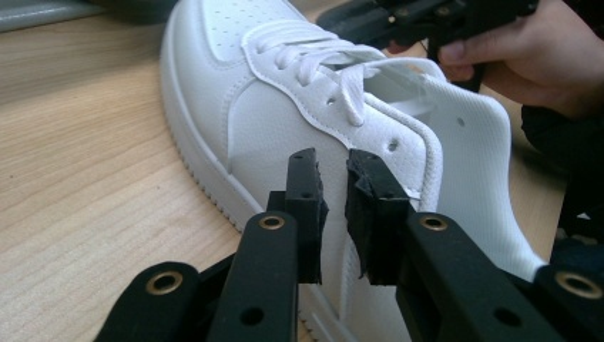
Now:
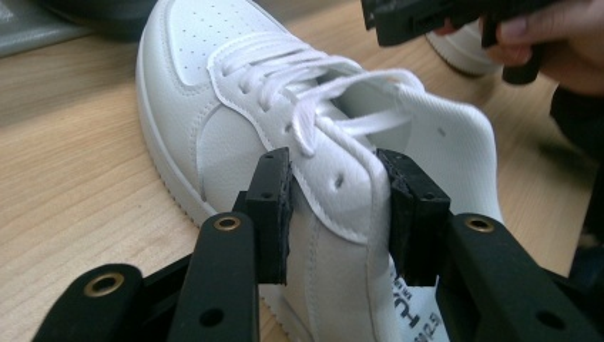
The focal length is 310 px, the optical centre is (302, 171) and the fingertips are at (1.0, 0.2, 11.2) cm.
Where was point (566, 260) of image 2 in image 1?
[547, 247]
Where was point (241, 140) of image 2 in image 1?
[276, 113]
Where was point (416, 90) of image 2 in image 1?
[440, 80]
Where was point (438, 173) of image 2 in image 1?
[454, 163]
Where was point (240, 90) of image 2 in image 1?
[275, 66]
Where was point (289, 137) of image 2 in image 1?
[334, 109]
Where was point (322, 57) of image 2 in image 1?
[350, 45]
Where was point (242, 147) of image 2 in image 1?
[277, 119]
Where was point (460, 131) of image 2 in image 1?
[480, 120]
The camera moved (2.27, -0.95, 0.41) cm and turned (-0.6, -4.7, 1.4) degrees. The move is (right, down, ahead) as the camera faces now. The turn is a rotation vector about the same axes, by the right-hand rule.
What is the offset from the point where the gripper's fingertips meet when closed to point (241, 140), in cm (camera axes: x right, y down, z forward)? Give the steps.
In image 1: (276, 113)
Lens distortion: small
Without the rotation = (276, 113) rotated by (0.6, 4.7, -1.4) degrees = (300, 110)
Shift in x = 300 - 241 = 59 px
Pixels from centre = 300 - 302 = -2 px
Depth = (focal length · move right - pixels from centre · move ahead) / shift = (310 · 2.27 - (-2) · 0.41) / 59 = (703.7 - (-0.82)) / 59 = 704.52 / 59 = 11.9 cm
Right of the camera = (x - centre x) · depth / focal length = (241 - 302) · 11.9 / 310 = -2.3 cm
Down from the camera = (y - centre y) · depth / focal length = (140 - 171) · 11.9 / 310 = -1.2 cm
Offset = (right, down, depth) - fingertips = (-2.3, -1.2, 11.9) - (1.0, 0.2, 11.2) = (-3.3, -1.4, 0.7) cm
Between the fingers? maybe
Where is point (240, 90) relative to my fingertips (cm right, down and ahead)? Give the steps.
In image 1: (275, 66)
Lens distortion: small
Without the rotation = (275, 66) rotated by (0.6, 4.7, -1.4) degrees = (298, 63)
Shift in x = 298 - 240 = 58 px
Pixels from centre = 298 - 302 = -4 px
Depth = (focal length · move right - pixels from centre · move ahead) / shift = (310 · 2.27 - (-4) · 0.41) / 58 = (703.7 - (-1.64)) / 58 = 705.34 / 58 = 12.2 cm
Right of the camera = (x - centre x) · depth / focal length = (240 - 302) · 12.2 / 310 = -2.4 cm
Down from the camera = (y - centre y) · depth / focal length = (90 - 171) · 12.2 / 310 = -3.2 cm
Offset = (right, down, depth) - fingertips = (-2.4, -3.2, 12.2) - (1.0, 0.2, 11.2) = (-3.4, -3.4, 1.0) cm
Between the fingers? no
